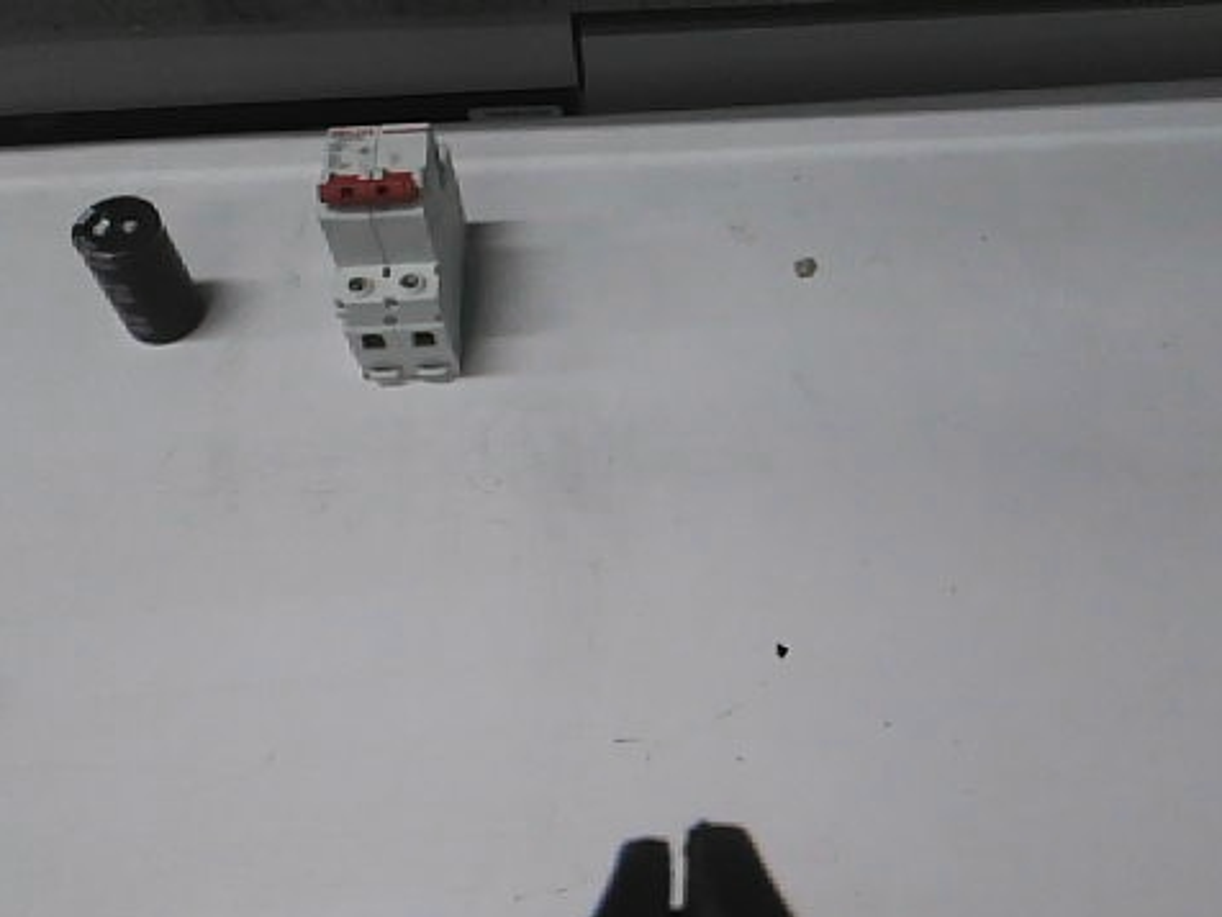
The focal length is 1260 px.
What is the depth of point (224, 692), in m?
0.402
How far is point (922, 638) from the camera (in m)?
0.404
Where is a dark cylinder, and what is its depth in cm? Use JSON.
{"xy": [121, 242], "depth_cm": 43.8}
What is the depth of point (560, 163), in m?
0.520
